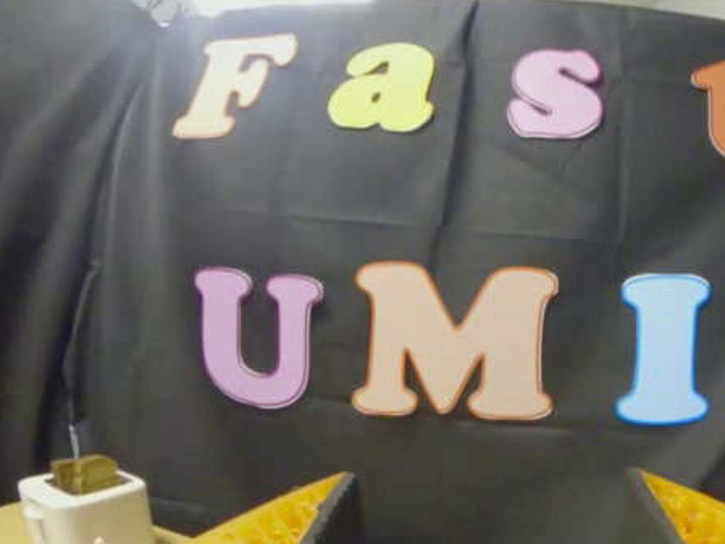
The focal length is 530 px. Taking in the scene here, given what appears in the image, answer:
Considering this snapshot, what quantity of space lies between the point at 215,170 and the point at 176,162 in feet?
0.495

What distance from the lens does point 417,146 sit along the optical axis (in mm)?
1055

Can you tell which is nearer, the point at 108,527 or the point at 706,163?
the point at 108,527

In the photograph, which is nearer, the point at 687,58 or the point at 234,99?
the point at 687,58

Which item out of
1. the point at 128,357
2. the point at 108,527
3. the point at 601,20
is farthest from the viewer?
the point at 128,357

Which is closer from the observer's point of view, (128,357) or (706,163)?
(706,163)

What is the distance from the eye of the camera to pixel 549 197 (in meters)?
0.933

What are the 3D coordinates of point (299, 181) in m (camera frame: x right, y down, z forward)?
(-0.143, -0.221, 1.136)

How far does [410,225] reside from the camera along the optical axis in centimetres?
101.7

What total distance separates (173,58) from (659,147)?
4.472 ft

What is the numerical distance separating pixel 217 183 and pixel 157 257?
0.831 ft

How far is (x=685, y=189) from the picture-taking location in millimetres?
855

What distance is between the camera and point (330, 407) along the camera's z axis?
39.93 inches

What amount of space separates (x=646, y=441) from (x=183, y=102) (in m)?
1.446

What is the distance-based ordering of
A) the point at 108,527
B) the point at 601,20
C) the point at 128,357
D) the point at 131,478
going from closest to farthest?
1. the point at 108,527
2. the point at 131,478
3. the point at 601,20
4. the point at 128,357

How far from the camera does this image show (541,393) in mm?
864

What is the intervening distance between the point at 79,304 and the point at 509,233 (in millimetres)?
1190

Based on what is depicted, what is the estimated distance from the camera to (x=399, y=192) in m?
1.042

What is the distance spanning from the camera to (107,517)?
698 mm

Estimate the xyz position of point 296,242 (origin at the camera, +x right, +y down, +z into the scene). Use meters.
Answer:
(-0.141, -0.068, 1.104)

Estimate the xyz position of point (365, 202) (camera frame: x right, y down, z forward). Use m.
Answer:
(0.003, -0.159, 1.064)

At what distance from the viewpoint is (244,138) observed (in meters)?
1.229

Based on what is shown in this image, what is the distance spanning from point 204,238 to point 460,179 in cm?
61.3
